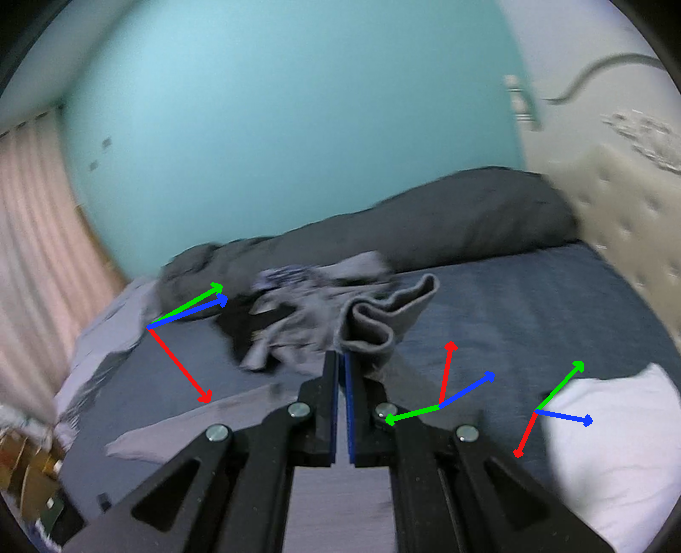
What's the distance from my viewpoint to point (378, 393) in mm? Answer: About 93 mm from the camera.
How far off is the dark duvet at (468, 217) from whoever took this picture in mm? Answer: It's about 667 mm away.
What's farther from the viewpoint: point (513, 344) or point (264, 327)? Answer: The more distant is point (264, 327).
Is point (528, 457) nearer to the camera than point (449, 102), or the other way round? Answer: It's point (528, 457).
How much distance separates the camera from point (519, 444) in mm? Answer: Looks like 294 mm.
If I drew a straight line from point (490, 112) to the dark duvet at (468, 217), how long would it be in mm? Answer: Best guess: 553 mm.
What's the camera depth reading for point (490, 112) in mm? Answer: The depth is 727 mm.
